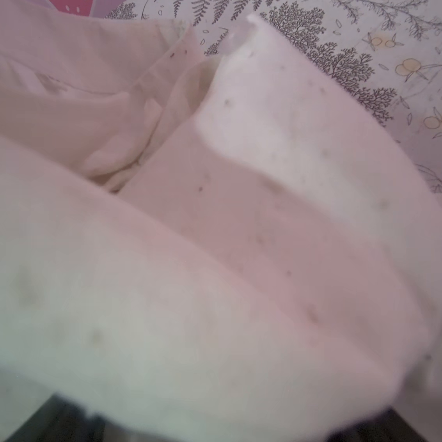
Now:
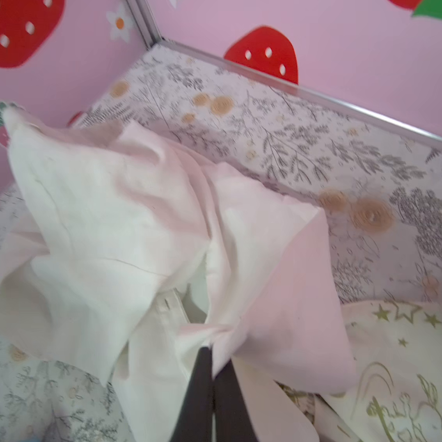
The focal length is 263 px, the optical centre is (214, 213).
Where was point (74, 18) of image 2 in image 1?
out of view
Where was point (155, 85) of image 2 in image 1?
out of view
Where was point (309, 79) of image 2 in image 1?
out of view
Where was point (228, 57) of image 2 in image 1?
out of view
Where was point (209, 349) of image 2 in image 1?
moved
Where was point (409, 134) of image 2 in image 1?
out of view
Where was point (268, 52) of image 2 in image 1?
out of view
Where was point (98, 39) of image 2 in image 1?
out of view
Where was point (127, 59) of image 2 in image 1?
out of view
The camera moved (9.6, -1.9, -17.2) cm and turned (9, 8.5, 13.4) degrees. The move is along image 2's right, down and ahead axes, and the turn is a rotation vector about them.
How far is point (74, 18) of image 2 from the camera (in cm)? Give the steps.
Match in image 1: out of view, so can't triangulate
Estimated depth ≈ 46.6 cm
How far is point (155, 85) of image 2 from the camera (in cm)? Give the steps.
Match in image 1: out of view, so can't triangulate
Estimated depth ≈ 47.5 cm
